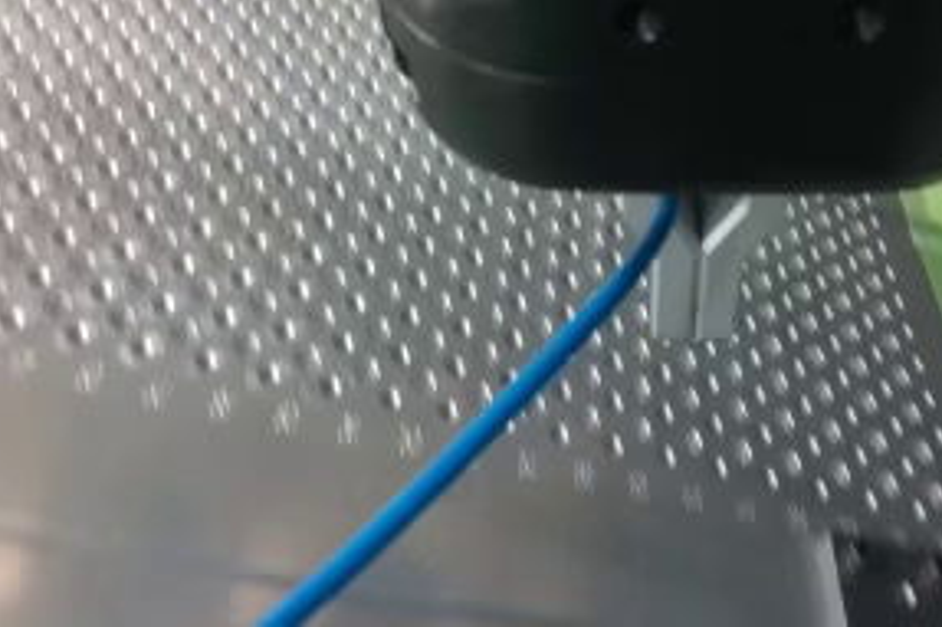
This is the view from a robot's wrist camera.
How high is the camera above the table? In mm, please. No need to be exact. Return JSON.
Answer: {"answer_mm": 271}
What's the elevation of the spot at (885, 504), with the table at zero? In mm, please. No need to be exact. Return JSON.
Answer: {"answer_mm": 0}
